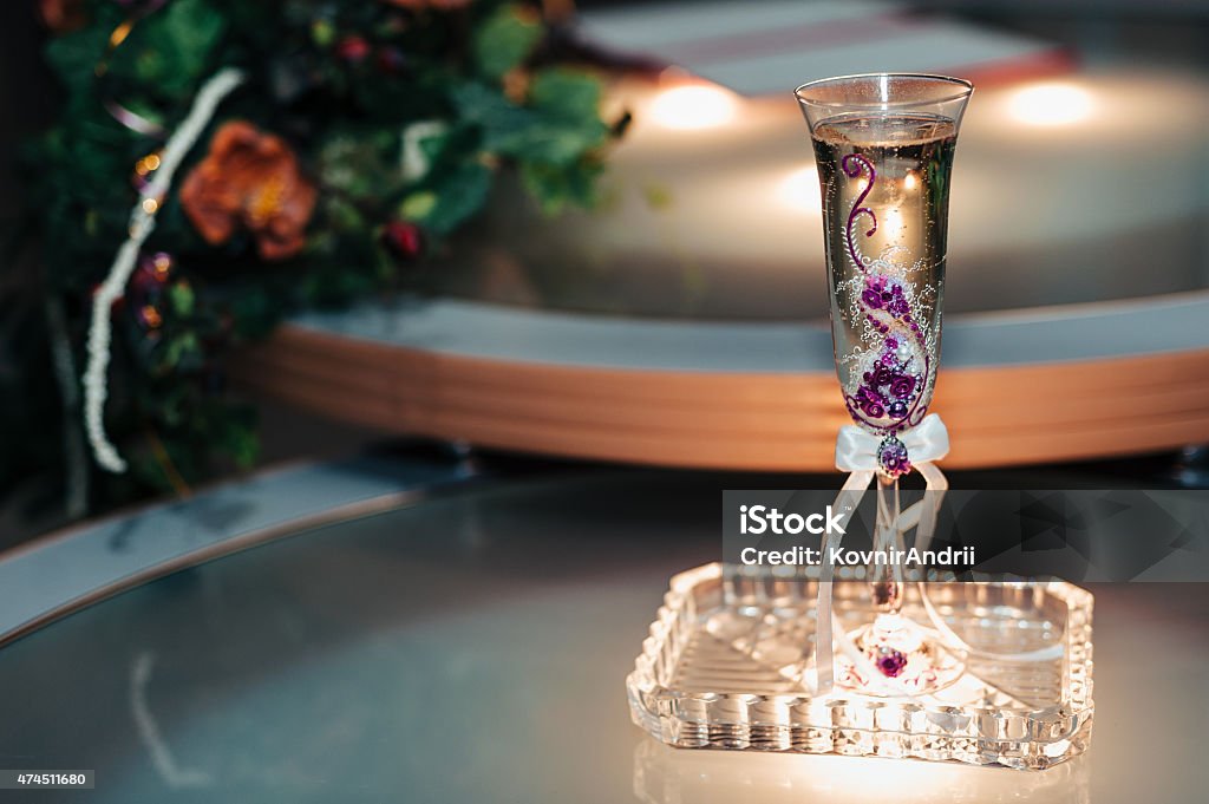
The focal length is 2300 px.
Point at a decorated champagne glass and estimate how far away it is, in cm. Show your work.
Location: (888, 306)
Edge pixels: (883, 73), (893, 688)
Apparent size = √((893 - 883)² + (688 - 73)²) = 615 px
Physical size ≈ 20.9 cm
Distance = focal length · physical size / apparent size = 2300 · 20.9 / 615 = 78.2 cm
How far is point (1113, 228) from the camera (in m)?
1.19
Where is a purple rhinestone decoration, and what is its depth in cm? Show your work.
Location: (895, 335)
Edge pixels: (858, 154), (902, 472)
Apparent size = √((902 - 858)² + (472 - 154)²) = 321 px
Physical size ≈ 11.1 cm
Distance = focal length · physical size / apparent size = 2300 · 11.1 / 321 = 79.5 cm
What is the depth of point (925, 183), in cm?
77.0
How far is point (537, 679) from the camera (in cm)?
90.8
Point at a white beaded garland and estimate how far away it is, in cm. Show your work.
Location: (130, 260)
Edge pixels: (93, 456), (223, 67)
Apparent size = √((223 - 93)² + (456 - 67)²) = 410 px
Physical size ≈ 18.6 cm
Distance = focal length · physical size / apparent size = 2300 · 18.6 / 410 = 104.3 cm
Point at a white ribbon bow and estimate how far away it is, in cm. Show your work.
Location: (916, 517)
Edge pixels: (890, 690), (902, 433)
Apparent size = √((902 - 890)² + (690 - 433)²) = 257 px
Physical size ≈ 9.2 cm
Distance = focal length · physical size / apparent size = 2300 · 9.2 / 257 = 82.3 cm
